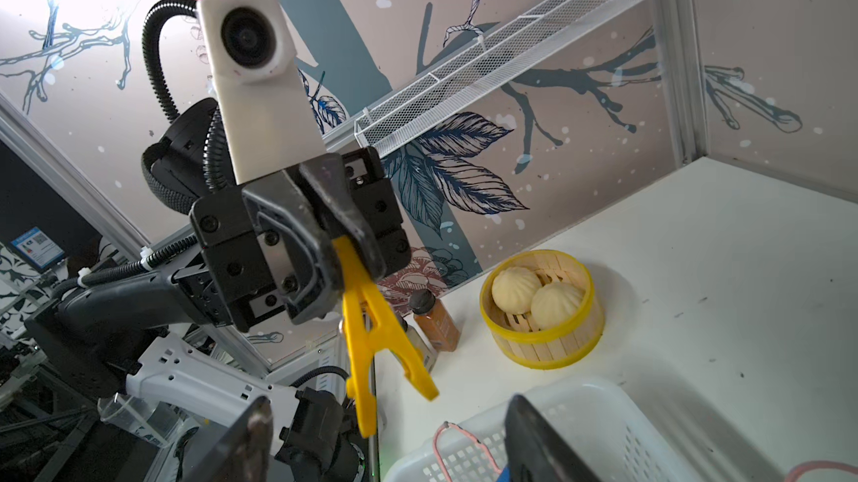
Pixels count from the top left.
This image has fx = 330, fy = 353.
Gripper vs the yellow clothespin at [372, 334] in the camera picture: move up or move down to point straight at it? Up
